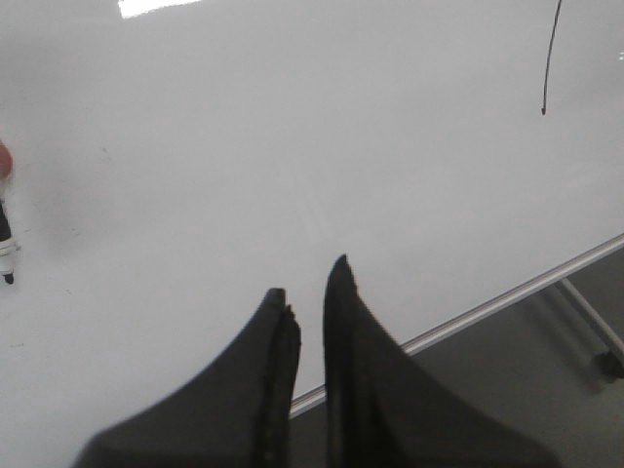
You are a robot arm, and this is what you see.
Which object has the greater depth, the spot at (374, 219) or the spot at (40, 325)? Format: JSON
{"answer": "spot at (374, 219)"}

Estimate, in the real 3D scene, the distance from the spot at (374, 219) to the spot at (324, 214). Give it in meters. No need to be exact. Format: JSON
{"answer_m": 0.05}

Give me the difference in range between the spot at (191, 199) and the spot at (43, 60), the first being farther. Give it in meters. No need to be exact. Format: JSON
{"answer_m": 0.06}

